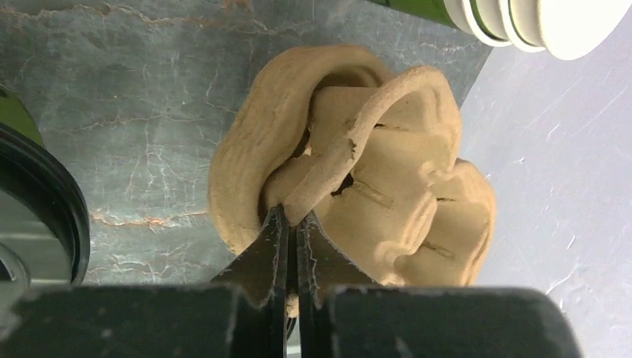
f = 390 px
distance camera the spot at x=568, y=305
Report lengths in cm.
33.8 centimeters
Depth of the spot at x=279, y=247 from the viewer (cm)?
10.0 centimeters
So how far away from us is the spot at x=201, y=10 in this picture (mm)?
213 millimeters
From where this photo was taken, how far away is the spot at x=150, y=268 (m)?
0.268 meters
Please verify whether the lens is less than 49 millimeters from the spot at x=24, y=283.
No
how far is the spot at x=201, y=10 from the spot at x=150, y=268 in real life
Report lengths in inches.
6.9 inches
